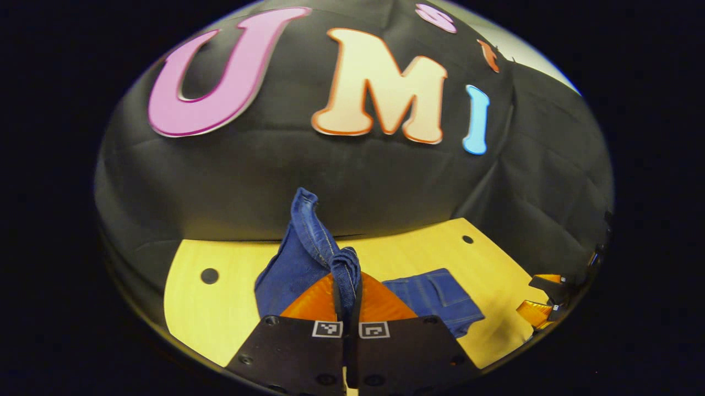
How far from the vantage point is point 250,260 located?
0.340m

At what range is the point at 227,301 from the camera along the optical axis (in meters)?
0.224

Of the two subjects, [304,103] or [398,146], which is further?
[398,146]

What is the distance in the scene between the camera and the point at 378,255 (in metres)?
0.435

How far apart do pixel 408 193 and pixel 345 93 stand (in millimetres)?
324

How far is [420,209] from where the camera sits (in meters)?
0.520

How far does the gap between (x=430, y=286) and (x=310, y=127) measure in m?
0.449

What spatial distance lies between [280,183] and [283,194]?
30mm

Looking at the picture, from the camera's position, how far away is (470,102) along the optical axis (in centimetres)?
33.7

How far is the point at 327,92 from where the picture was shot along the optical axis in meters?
0.240

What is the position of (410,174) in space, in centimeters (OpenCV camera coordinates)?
(14.2, -7.6, 41.3)

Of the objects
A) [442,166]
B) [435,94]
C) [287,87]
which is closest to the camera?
[287,87]

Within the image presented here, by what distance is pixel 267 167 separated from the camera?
0.294 m

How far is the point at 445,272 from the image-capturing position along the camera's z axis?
376 millimetres

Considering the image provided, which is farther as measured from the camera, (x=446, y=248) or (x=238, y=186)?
(x=446, y=248)

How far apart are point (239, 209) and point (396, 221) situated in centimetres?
42.0

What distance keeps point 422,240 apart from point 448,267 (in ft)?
0.442

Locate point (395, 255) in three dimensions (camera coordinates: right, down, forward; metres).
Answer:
(0.115, 0.165, 0.441)

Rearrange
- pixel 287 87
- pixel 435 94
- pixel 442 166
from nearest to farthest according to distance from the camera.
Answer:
pixel 287 87
pixel 435 94
pixel 442 166

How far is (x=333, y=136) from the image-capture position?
0.295m

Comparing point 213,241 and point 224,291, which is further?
point 213,241

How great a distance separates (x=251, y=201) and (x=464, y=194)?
690 millimetres

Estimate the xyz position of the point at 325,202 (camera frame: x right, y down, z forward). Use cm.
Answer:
(-5.9, 0.4, 38.7)
